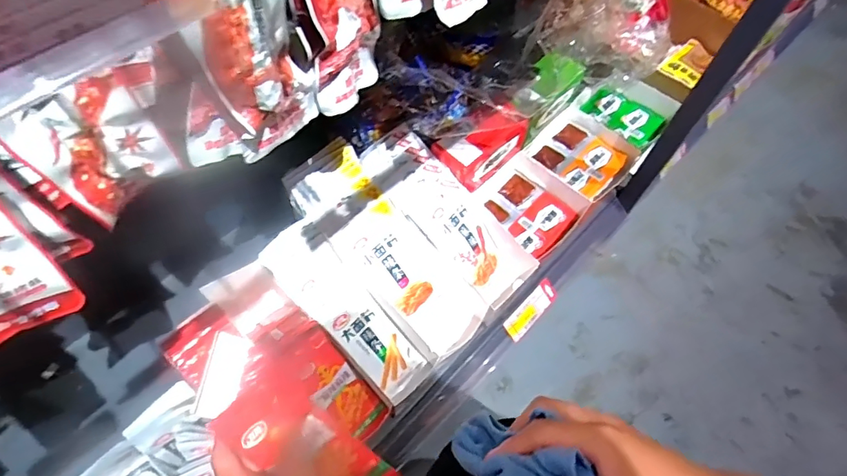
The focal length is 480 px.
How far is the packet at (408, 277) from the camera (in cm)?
65.9
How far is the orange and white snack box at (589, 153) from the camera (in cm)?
82.9
